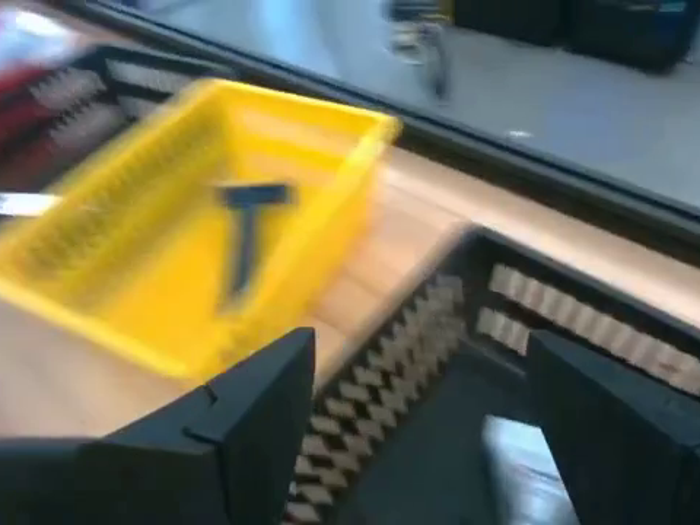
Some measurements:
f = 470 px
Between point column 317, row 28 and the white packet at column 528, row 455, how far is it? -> Around 263.4 cm.
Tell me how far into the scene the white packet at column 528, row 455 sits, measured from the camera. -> Around 15.6 cm.
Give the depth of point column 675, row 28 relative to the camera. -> Around 162.9 cm.
